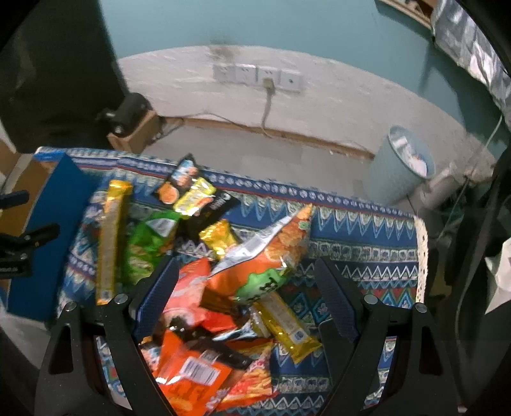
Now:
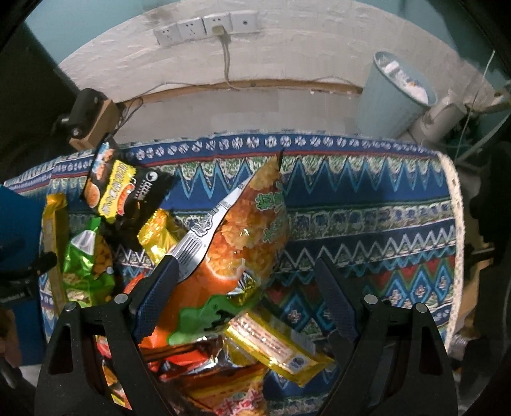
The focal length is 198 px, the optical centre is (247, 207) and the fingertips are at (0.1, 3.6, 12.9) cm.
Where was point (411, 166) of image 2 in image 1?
[389, 223]
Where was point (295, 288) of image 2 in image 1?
[302, 288]
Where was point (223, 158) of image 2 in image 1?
[272, 197]
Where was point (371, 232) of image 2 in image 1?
[355, 261]
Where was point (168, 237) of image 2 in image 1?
[230, 237]
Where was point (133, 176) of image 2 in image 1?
[213, 192]
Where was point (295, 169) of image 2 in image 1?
[314, 214]
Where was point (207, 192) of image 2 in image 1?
[257, 216]
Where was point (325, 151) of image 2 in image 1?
[335, 206]
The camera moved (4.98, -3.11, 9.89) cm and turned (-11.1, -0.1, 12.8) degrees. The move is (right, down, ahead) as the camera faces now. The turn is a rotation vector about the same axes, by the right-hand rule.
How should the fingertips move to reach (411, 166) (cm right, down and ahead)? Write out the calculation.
Match in image 1: (389, 223)
Lens distortion: too large to triangulate
Estimated depth ≈ 15.6 cm
Right of the camera ≈ 17.8 cm
Down from the camera ≈ -4.4 cm
From the fingertips = (right, down, depth) − fingertips = (17.8, -4.4, 15.6) − (0.1, 3.6, 12.9) = (17.7, -8.0, 2.7) cm
Between the fingers? no
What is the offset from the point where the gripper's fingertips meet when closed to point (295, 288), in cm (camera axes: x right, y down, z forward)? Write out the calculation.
Match in image 1: (302, 288)
Lens distortion: small
Corrected for the turn = (302, 288) rotated by (11.1, 0.1, -12.8) degrees = (311, 233)
Parallax in y = 233 − 288 = -55 px
Pixels from centre = 233 − 207 = 26 px
Depth = (focal length × move down − pixels from centre × move ahead) / parallax = (198 × (-3.11) − 26 × 9.89) / (-55) = (-615.78 − 257.14) / (-55) = -872.92 / (-55) = 15.9 cm
Right of the camera ≈ 4.2 cm
Down from the camera ≈ 7.1 cm
From the fingertips = (right, down, depth) − fingertips = (4.2, 7.1, 15.9) − (0.1, 3.6, 12.9) = (4.1, 3.5, 3.0) cm
Between the fingers? no
